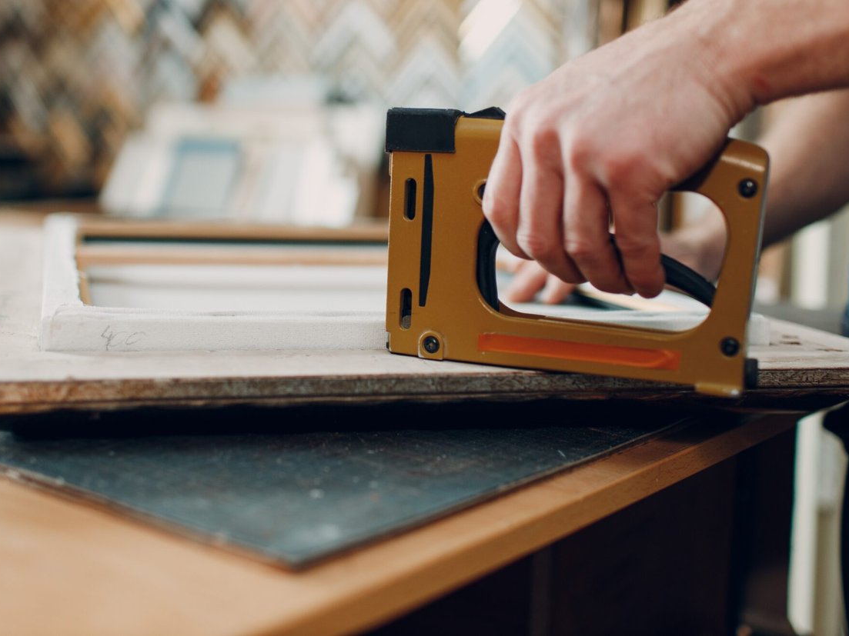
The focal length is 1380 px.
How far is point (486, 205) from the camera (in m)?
0.640
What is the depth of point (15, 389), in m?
0.579
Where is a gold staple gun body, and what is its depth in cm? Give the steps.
Position in the image: (512, 337)
Opposite edges: (390, 227), (749, 315)
Size in the image = √((749 - 390)² + (315 - 227)²) = 370 px
Actual size ≈ 17.5 cm
Distance = focal length × actual size / size in the image = 1380 × 17.5 / 370 = 65.3 cm
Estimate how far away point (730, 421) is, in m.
0.699
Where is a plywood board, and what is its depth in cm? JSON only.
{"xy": [31, 377], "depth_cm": 58.3}
